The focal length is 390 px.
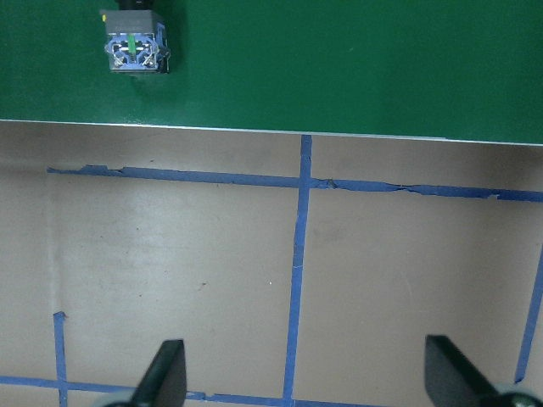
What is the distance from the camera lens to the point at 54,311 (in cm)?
41.3

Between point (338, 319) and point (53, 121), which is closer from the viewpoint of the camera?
point (53, 121)

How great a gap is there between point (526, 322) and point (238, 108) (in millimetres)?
355

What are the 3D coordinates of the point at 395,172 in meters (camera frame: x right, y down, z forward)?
(0.115, -0.029, 0.371)

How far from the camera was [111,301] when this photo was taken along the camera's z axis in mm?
408

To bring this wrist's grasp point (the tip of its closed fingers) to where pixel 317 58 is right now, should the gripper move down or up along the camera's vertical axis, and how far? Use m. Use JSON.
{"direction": "up", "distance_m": 0.165}

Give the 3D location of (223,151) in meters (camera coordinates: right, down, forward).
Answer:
(-0.047, -0.049, 0.373)

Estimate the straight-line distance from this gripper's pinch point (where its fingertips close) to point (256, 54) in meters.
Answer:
0.214

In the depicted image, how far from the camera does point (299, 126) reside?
0.295 meters

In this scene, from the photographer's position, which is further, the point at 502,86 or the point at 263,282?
the point at 263,282

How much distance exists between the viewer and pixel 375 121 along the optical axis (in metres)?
0.293

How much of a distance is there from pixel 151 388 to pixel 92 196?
315mm

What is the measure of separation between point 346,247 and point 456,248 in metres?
0.106

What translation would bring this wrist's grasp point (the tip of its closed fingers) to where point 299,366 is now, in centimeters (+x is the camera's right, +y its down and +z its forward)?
(1.6, 11.4, 25.5)

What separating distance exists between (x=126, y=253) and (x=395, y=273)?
26.9cm

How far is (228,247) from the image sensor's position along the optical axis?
1.286ft

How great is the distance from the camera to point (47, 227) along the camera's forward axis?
39.5 centimetres

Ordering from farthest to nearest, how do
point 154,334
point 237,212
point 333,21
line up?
point 154,334, point 237,212, point 333,21

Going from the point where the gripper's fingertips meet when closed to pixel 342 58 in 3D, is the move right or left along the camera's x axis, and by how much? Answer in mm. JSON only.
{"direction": "right", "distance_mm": 39}

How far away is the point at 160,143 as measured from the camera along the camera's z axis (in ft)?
1.227

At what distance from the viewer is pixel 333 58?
0.950ft

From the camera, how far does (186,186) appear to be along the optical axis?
0.381 m

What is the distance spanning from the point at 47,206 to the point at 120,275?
0.323 feet

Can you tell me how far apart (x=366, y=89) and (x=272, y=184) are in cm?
12.9

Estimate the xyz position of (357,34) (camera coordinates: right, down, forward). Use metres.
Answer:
(0.061, -0.123, 0.286)

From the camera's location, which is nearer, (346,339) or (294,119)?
(294,119)

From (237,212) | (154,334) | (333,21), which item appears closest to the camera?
(333,21)
